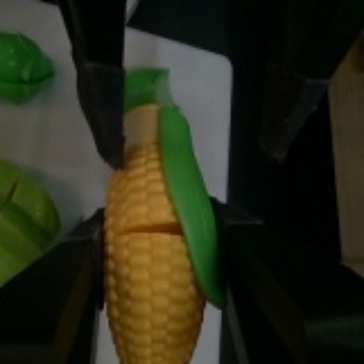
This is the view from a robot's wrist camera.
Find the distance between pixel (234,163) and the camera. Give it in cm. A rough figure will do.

roughly 28 cm

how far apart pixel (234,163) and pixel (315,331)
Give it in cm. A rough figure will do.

roughly 21 cm

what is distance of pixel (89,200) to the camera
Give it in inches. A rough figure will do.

roughly 9 in

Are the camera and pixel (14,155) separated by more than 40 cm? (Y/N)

N

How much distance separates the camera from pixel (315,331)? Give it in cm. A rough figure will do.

roughly 7 cm

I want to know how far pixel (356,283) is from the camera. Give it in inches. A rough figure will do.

roughly 3 in

